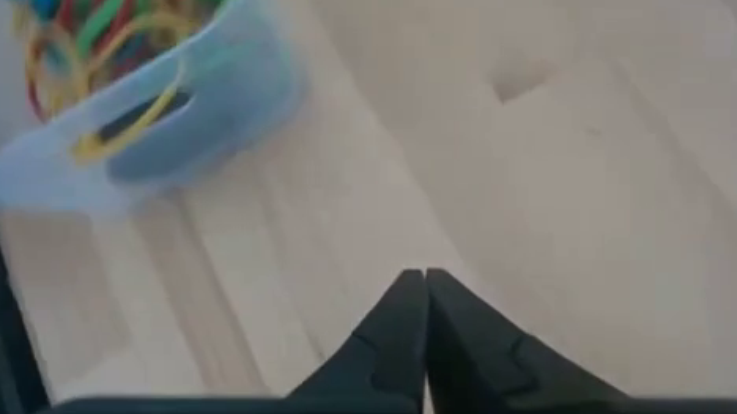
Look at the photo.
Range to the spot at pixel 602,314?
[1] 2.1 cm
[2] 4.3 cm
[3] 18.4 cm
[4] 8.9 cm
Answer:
[3]
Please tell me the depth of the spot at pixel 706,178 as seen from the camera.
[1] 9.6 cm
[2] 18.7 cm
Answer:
[2]
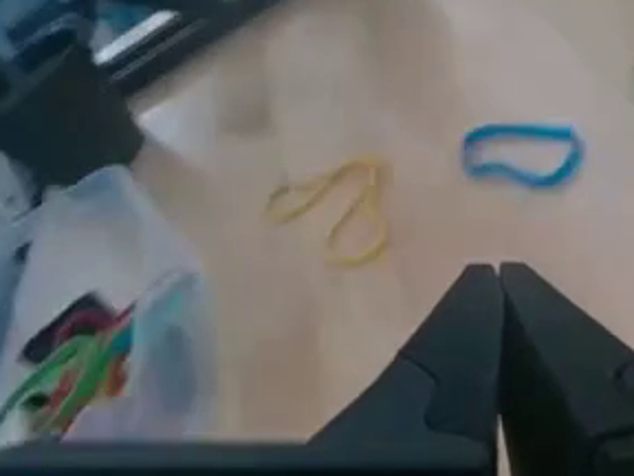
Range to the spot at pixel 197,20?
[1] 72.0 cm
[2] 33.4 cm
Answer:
[1]
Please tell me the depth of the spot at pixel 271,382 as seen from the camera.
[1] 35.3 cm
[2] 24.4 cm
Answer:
[1]
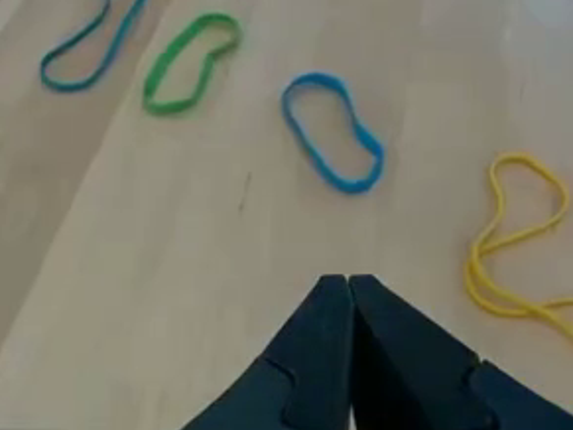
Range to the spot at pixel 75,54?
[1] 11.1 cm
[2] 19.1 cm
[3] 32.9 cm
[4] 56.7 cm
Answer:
[3]
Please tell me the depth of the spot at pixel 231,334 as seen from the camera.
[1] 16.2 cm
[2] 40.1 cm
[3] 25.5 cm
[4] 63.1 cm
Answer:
[3]
